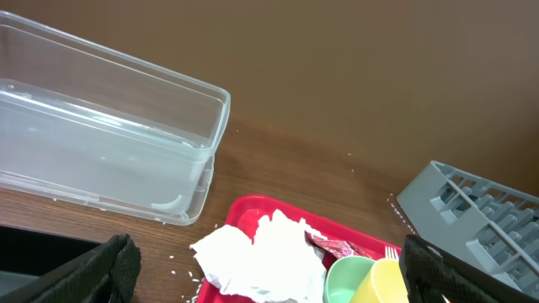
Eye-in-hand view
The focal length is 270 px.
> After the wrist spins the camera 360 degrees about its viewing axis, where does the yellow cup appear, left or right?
right
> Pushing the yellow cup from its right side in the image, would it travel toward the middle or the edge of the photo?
the middle
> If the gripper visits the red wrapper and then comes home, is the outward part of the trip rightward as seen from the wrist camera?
yes
